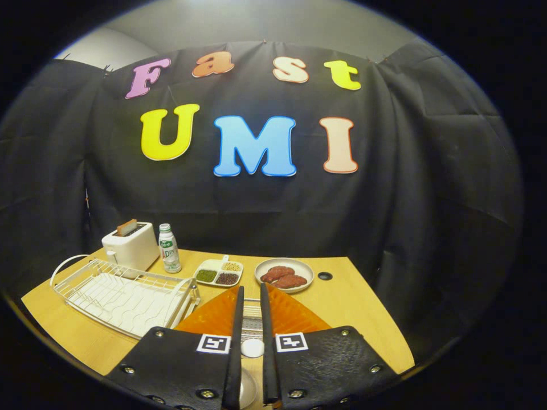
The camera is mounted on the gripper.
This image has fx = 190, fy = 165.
The straight-line distance between the surface at (405, 193) and the surface at (207, 125) is 996 millimetres.
The surface at (164, 203) is at a depth of 769 millimetres.
The 3D distance between the surface at (405, 159) and the surface at (233, 238) comes to 957 millimetres.
